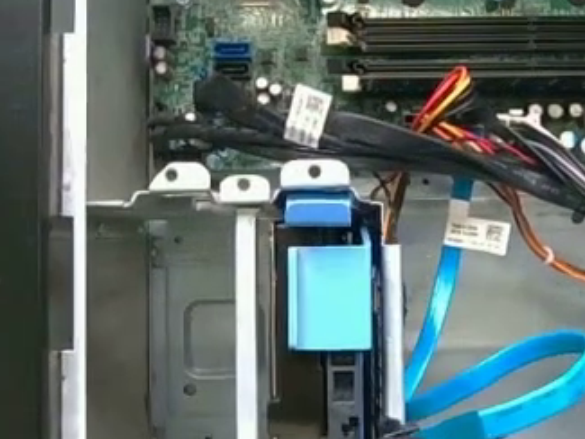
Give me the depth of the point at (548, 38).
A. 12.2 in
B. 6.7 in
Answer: A. 12.2 in
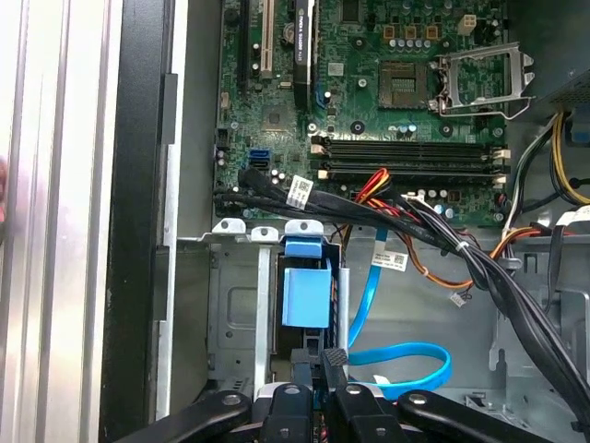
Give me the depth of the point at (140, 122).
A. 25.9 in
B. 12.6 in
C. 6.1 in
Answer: C. 6.1 in
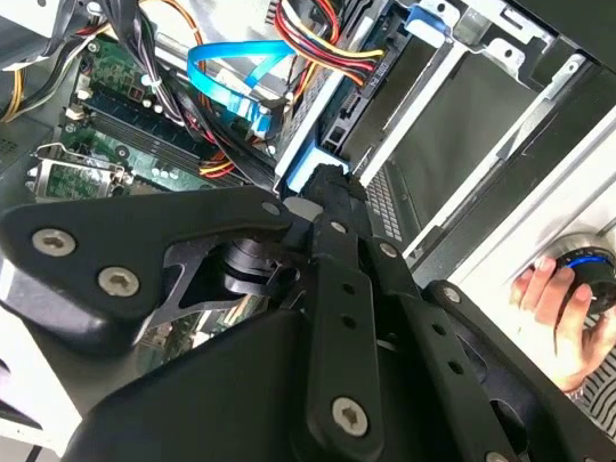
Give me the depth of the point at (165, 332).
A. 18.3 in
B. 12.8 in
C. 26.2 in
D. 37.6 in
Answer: A. 18.3 in
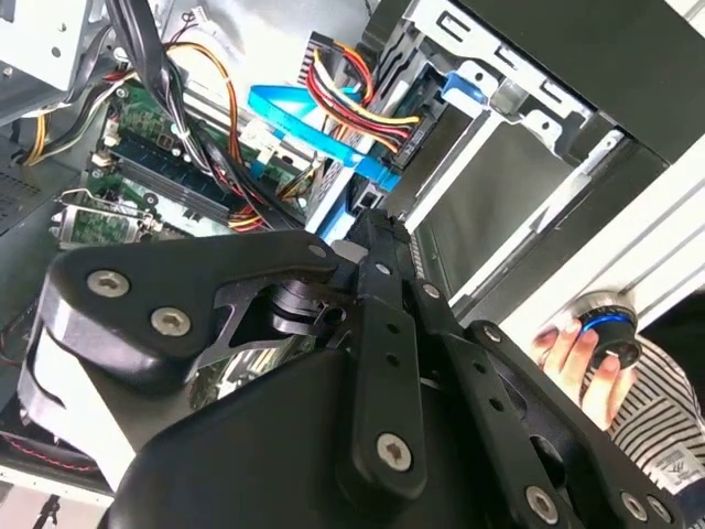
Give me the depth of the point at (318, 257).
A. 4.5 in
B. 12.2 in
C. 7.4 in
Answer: A. 4.5 in
